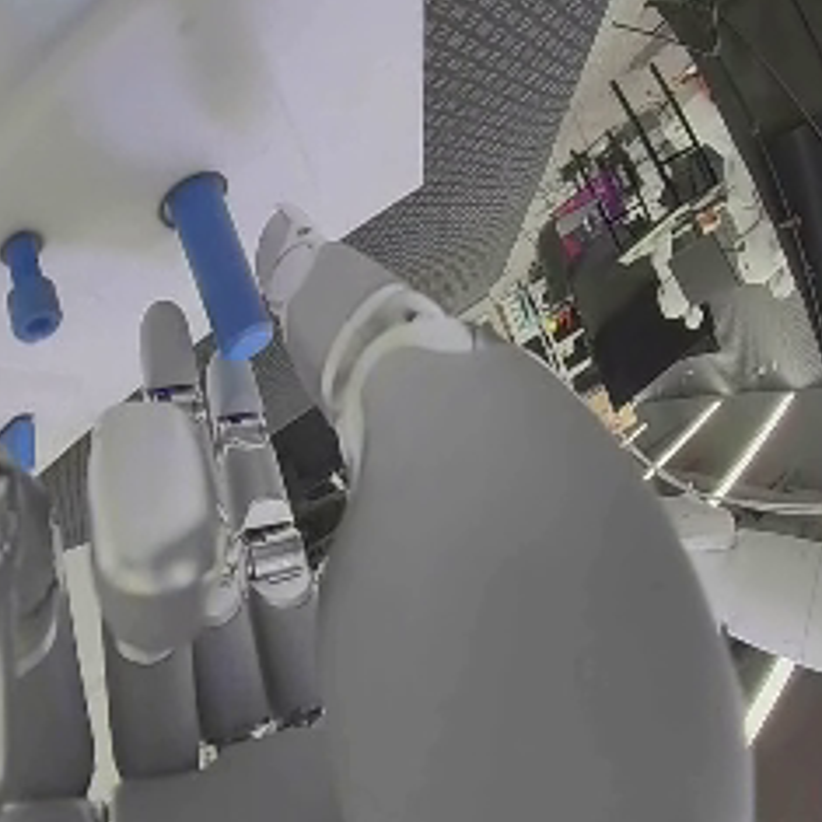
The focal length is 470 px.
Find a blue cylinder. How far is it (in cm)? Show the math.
Location: (197, 208)
Endpoints: (186, 179), (247, 358)
Apparent size = sqrt((247 - 186)^2 + (358 - 179)^2) = 189 px
Physical size ≈ 4.7 cm
Distance = focal length * physical size / apparent size = 470 * 4.7 / 189 = 11.7 cm
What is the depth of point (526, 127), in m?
0.231
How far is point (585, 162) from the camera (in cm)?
204.5
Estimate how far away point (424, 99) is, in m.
0.164
